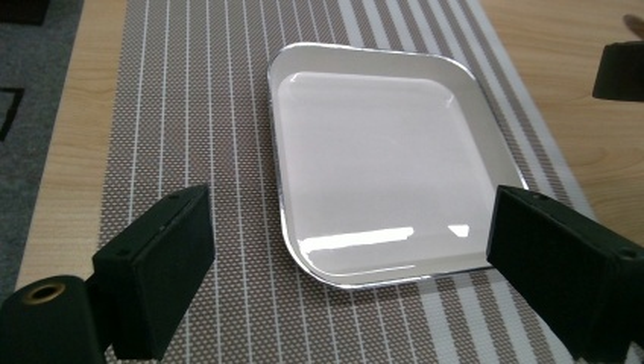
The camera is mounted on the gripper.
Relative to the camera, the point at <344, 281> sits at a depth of 15.5 centimetres.
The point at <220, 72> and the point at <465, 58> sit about 19.7 centimetres from each other.
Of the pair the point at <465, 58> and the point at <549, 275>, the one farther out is the point at <465, 58>.
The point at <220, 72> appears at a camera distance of 20.5 centimetres.
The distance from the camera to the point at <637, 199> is 24.6 centimetres.
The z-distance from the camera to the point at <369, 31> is 25.8 centimetres.
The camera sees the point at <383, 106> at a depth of 22.4 centimetres.
